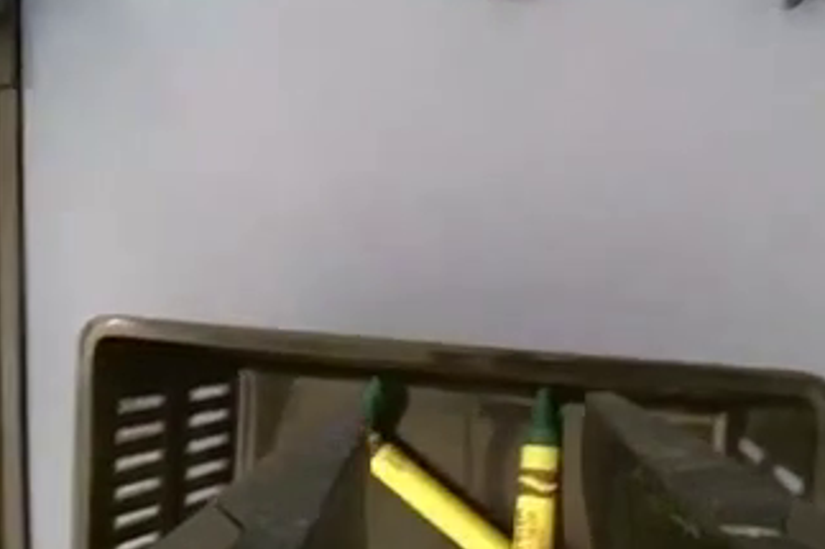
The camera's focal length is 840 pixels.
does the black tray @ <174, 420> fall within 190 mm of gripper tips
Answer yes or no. yes
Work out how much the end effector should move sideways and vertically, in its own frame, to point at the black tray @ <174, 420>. left: 67 mm / down: 48 mm
